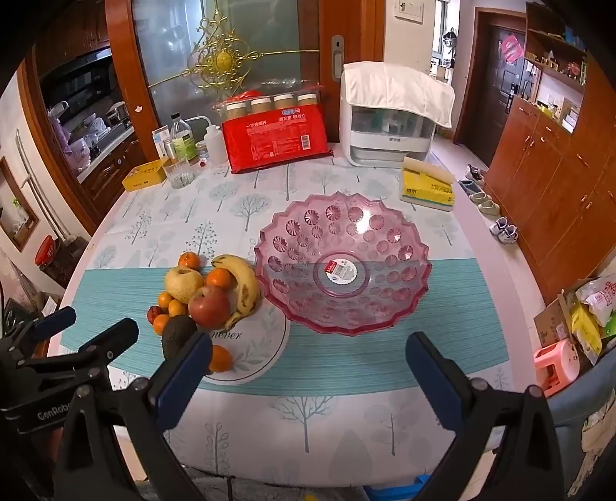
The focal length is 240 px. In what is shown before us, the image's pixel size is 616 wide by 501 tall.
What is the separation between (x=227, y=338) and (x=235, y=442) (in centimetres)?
16.5

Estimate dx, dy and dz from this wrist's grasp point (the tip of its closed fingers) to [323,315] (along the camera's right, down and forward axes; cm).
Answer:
(1.8, 3.2, 18.6)

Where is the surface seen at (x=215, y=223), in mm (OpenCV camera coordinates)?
(-213, -95, 501)

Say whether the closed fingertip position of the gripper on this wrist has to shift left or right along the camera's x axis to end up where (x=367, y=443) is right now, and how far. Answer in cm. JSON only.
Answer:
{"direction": "right", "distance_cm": 7.9}

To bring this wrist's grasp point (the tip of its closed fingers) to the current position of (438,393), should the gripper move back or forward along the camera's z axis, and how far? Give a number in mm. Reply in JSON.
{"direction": "back", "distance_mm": 55}

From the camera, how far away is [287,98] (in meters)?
0.531

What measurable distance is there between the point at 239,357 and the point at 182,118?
0.813m

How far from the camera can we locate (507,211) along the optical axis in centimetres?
147.7

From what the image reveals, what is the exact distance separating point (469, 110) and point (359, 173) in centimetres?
302.4

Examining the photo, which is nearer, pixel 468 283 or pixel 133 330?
pixel 133 330

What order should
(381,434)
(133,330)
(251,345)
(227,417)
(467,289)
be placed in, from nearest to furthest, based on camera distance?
(133,330)
(381,434)
(227,417)
(251,345)
(467,289)

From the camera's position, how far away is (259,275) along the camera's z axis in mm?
329

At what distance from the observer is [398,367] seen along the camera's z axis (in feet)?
1.010

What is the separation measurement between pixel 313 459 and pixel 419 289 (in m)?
0.281

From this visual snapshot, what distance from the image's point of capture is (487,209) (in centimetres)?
158.7

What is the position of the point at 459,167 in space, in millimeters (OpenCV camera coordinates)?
(1675, -1087, 2050)

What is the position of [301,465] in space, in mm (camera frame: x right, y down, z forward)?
(-10, 268, 230)

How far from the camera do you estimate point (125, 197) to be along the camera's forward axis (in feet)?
2.046

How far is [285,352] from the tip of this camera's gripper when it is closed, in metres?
0.226

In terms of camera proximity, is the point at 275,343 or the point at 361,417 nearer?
the point at 361,417

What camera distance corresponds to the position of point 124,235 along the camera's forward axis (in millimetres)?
502

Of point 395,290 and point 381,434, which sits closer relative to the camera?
point 381,434

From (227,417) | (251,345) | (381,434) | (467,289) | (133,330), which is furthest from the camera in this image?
(467,289)

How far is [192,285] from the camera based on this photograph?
1.139 ft

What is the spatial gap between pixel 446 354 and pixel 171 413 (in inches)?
14.86

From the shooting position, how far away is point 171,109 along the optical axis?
599mm

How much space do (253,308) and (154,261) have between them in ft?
0.907
